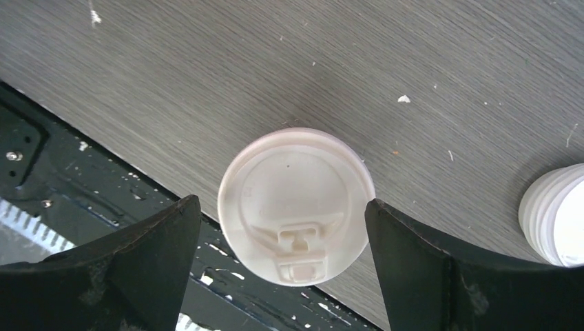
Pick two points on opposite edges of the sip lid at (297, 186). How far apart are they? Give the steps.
Physical size ≈ 9.0 cm
Opposite edges: (283, 285), (306, 128)
Apparent size = sqrt((306 - 283)^2 + (285 - 128)^2) = 159 px
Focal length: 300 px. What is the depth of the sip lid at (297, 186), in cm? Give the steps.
Distance = focal length * physical size / apparent size = 300 * 9.0 / 159 = 17.0 cm
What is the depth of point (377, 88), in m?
0.25
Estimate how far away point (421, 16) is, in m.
0.24
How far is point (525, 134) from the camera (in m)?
0.25
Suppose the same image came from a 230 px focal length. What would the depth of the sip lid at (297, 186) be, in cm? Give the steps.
Distance = focal length * physical size / apparent size = 230 * 9.0 / 159 = 13.0 cm
